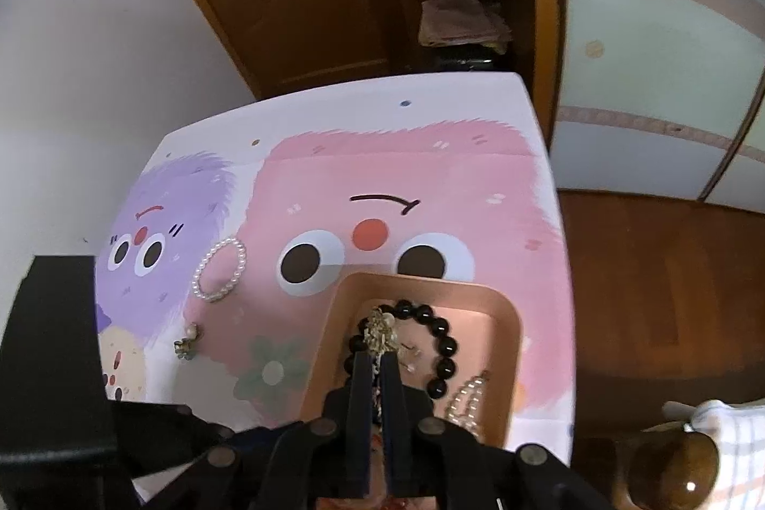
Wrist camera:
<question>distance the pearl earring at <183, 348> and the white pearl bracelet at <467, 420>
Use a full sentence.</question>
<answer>distance from the pearl earring at <183, 348> to the white pearl bracelet at <467, 420> is roughly 26.8 cm</answer>
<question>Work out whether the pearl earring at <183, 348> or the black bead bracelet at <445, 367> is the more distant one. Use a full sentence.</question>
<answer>Seen from the camera, of the pearl earring at <183, 348> and the black bead bracelet at <445, 367> the further one is the pearl earring.</answer>
